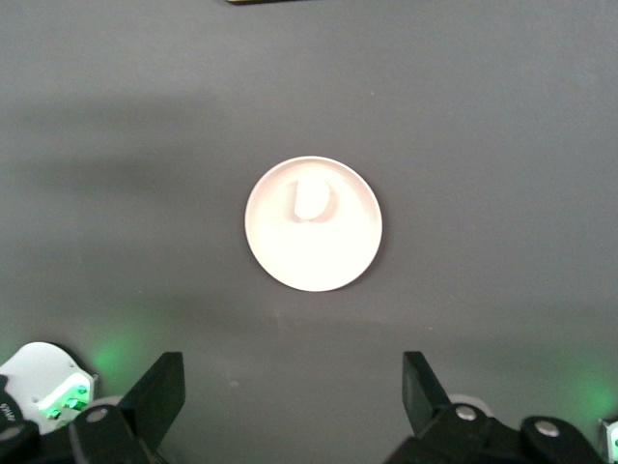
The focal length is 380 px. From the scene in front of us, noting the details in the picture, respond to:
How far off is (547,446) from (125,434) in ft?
0.354

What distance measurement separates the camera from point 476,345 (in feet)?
1.847

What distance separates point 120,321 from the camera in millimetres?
637

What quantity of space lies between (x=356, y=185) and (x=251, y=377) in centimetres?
36.5

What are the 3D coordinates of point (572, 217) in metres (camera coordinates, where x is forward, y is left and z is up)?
(0.508, -0.358, 0.023)

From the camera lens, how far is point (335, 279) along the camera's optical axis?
1.809ft

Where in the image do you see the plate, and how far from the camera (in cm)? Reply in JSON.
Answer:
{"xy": [314, 251], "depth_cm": 55.8}

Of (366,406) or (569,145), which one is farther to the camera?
(366,406)

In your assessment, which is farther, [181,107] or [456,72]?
[181,107]

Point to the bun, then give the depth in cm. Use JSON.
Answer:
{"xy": [310, 199], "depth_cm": 50.6}

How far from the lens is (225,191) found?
566 millimetres

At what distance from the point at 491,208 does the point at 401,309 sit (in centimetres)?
19.6

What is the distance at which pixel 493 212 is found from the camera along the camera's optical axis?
520 mm

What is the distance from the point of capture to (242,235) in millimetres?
578

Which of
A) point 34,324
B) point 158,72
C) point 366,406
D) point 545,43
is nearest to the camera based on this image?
point 545,43

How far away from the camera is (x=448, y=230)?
53.4 cm

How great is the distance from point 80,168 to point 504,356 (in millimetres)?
719

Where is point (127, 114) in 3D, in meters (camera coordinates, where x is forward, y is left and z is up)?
(0.560, 0.277, 0.179)

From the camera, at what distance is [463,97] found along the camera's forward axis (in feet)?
1.624
